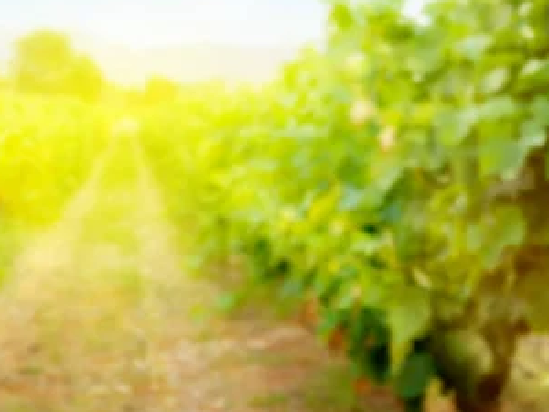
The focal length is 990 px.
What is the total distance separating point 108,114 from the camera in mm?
66274

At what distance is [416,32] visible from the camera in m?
3.17

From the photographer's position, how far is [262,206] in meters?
6.29

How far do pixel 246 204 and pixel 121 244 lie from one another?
646cm

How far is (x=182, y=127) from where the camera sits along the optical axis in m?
19.9

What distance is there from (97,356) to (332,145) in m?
4.33

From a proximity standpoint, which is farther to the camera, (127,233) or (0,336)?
(127,233)

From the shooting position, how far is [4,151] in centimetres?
1293

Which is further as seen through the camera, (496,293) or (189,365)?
(189,365)

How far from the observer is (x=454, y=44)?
280 centimetres

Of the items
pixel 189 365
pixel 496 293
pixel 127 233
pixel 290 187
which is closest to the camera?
pixel 496 293

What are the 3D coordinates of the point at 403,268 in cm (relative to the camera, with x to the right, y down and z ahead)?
(46, 22, 358)

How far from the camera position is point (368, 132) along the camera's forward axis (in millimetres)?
3870

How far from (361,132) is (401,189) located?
25.3 inches

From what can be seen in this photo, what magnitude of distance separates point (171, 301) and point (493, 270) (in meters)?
7.45

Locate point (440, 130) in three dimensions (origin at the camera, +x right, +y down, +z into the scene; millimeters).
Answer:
(467, -212, 2812)

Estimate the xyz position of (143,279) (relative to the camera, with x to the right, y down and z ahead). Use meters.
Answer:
(-1.49, 0.83, 11.30)

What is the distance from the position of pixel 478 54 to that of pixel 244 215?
15.5 ft

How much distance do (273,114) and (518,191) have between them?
528cm

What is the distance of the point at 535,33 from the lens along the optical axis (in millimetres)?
2775

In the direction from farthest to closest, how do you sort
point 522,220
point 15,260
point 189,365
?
1. point 15,260
2. point 189,365
3. point 522,220

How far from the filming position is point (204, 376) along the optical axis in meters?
7.71

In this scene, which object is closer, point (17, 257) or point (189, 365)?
point (189, 365)
